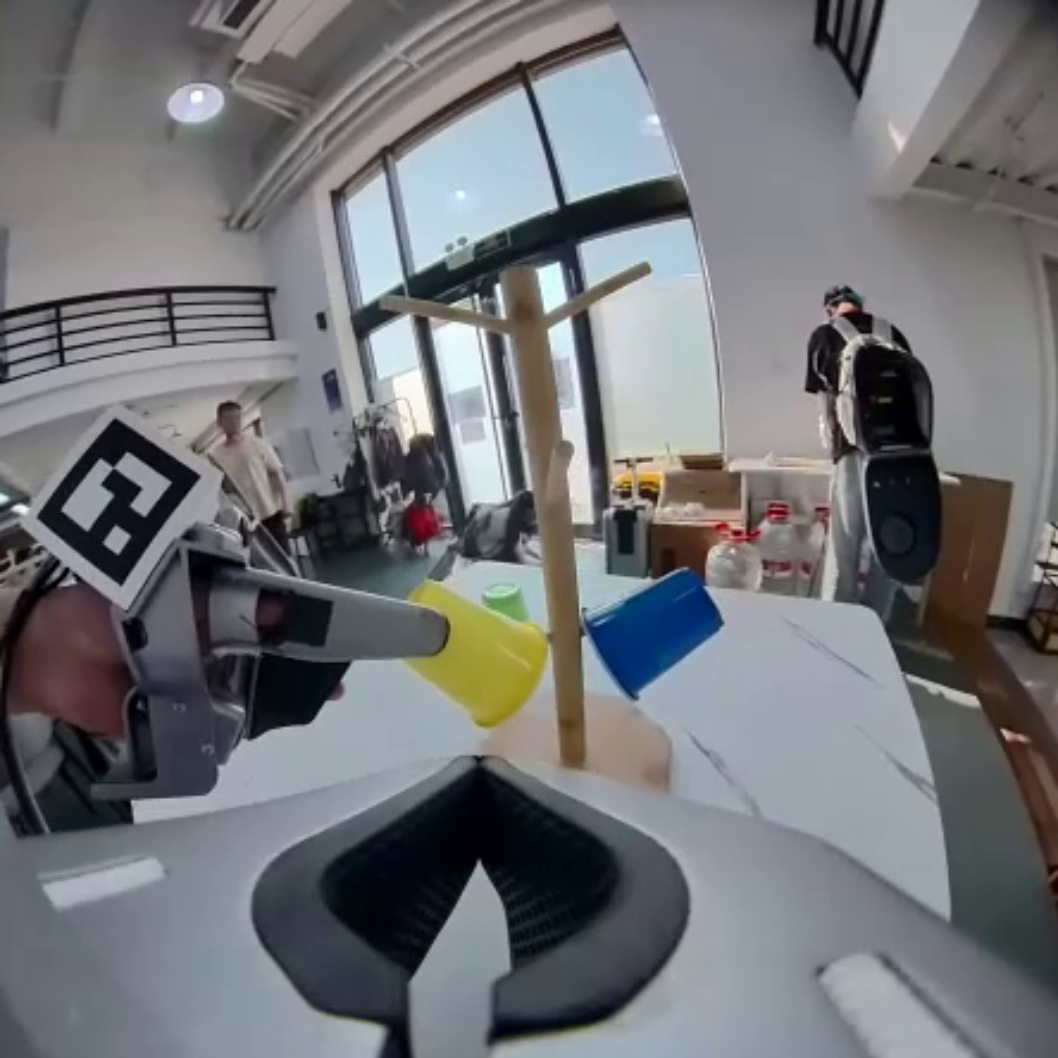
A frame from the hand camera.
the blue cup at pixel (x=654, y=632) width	51 mm
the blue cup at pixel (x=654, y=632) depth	207 mm
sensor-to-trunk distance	199 mm
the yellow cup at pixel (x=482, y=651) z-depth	188 mm
